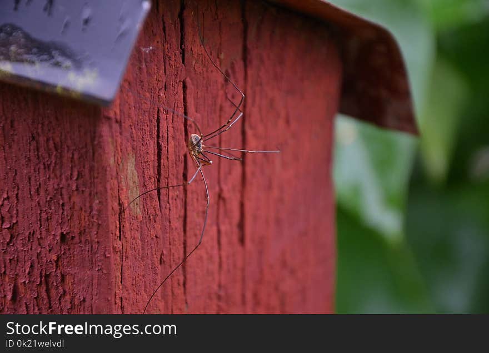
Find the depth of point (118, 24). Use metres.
Looks like 0.162 metres.
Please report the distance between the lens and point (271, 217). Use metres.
0.254 metres.
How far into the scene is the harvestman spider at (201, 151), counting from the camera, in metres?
Looks like 0.210 metres.
